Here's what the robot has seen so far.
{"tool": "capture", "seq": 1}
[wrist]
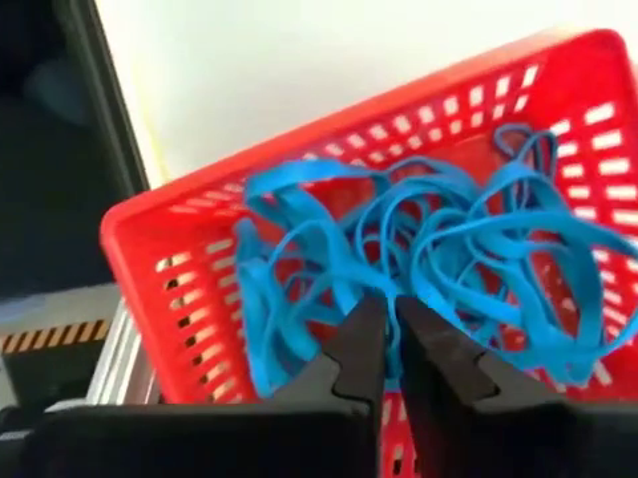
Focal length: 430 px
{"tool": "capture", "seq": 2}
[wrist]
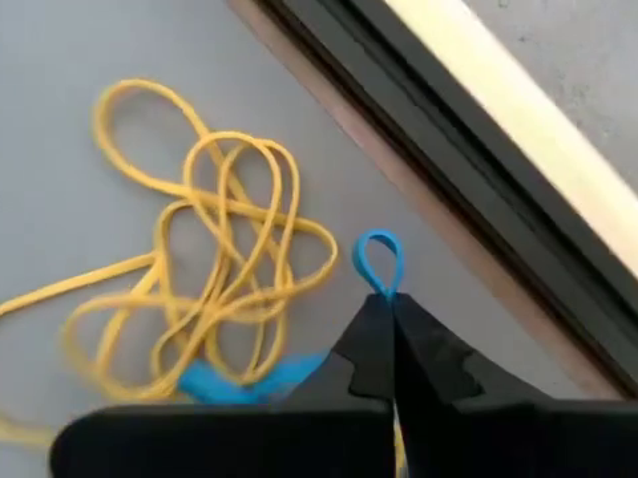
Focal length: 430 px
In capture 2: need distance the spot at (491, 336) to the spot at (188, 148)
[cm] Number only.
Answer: 10
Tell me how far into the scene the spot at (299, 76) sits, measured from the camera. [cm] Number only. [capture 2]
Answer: 13
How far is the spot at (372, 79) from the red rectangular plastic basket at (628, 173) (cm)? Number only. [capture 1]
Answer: 9
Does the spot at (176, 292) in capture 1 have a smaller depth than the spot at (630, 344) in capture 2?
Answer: nope
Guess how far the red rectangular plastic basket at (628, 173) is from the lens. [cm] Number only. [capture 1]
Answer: 10
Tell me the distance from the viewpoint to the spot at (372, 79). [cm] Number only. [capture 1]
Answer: 16
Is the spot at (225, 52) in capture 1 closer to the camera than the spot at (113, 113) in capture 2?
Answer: nope
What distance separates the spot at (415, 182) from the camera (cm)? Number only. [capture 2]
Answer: 13
